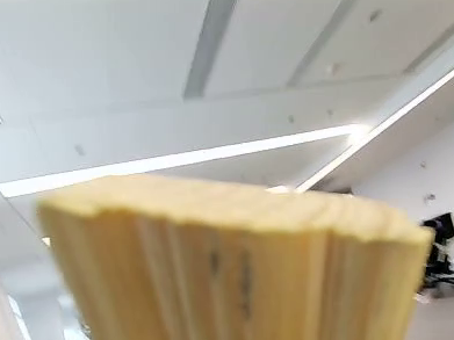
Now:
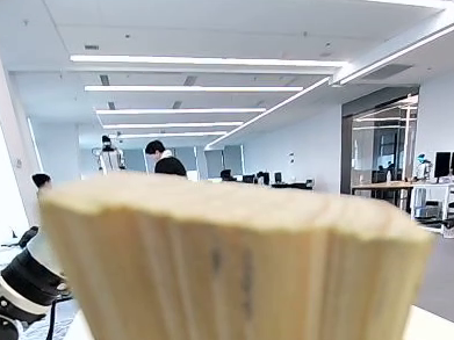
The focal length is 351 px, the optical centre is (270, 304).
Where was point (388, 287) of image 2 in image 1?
on the gripper
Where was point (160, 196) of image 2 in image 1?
on the gripper
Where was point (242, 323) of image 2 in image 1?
moved
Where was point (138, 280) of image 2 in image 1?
on the gripper
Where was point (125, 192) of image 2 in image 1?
on the gripper
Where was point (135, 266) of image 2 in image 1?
on the gripper
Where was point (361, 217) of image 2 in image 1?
on the gripper
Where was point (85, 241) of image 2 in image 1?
on the gripper
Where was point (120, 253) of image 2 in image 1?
on the gripper
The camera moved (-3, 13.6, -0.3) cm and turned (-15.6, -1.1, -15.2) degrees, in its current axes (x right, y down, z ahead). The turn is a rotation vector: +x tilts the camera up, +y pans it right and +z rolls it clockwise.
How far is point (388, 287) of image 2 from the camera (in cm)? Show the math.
Same point in image 1: it moves with the camera, so can't triangulate
Depth by eye ~ 5.3 cm
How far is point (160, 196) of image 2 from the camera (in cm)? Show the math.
Same point in image 1: it moves with the camera, so can't triangulate
Depth by eye ~ 4.9 cm
